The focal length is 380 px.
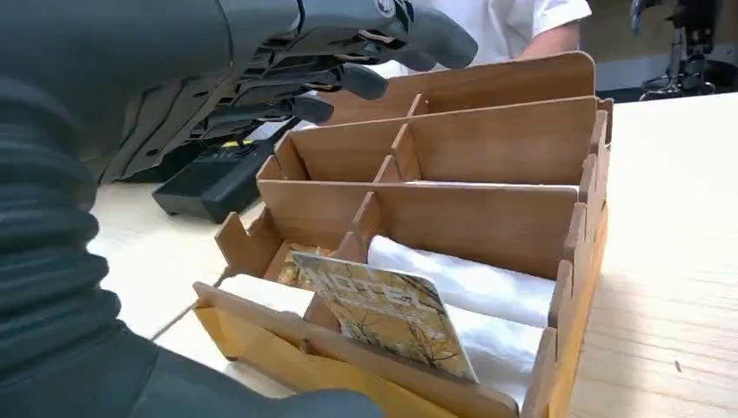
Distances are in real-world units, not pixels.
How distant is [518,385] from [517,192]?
0.256 feet

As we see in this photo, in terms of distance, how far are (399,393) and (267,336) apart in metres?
0.09

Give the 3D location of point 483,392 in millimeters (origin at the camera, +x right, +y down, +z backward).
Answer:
(37, 58, -120)

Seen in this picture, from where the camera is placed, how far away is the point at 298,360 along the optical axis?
19.3cm

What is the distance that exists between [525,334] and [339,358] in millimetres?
78

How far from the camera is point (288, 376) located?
22.0 cm

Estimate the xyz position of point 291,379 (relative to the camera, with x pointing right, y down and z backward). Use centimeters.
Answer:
(-4.4, 9.8, -22.0)

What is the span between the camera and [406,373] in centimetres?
13.8

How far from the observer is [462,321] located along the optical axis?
0.495ft

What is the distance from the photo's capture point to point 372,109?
0.894 ft

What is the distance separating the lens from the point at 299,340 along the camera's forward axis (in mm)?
181

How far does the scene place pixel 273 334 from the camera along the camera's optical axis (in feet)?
0.64

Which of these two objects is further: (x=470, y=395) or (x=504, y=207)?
(x=504, y=207)

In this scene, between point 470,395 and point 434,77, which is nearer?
point 470,395

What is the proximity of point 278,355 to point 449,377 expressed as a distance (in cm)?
11.5

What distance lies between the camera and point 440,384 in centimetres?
12.9
